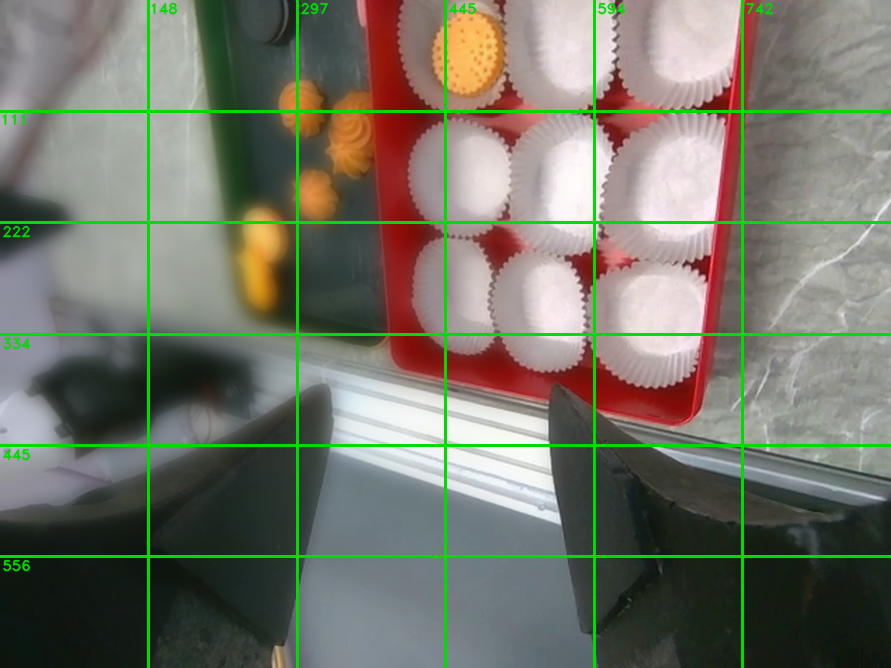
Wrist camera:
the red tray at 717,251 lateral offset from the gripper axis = right: 5.1 inches
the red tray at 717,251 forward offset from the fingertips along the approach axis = 4.5 inches
